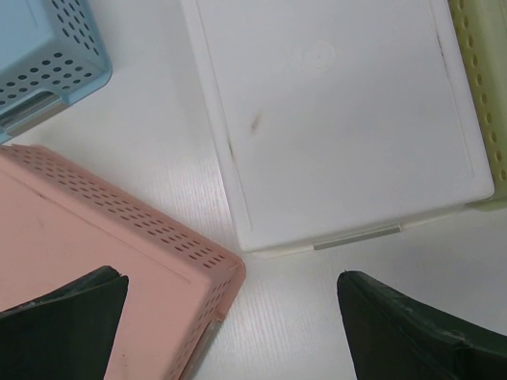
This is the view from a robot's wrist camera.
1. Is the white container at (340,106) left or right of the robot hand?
right
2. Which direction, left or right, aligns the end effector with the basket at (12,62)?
left
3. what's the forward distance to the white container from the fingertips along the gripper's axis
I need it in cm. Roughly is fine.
about 17 cm
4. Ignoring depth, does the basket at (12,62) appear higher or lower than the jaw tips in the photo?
higher
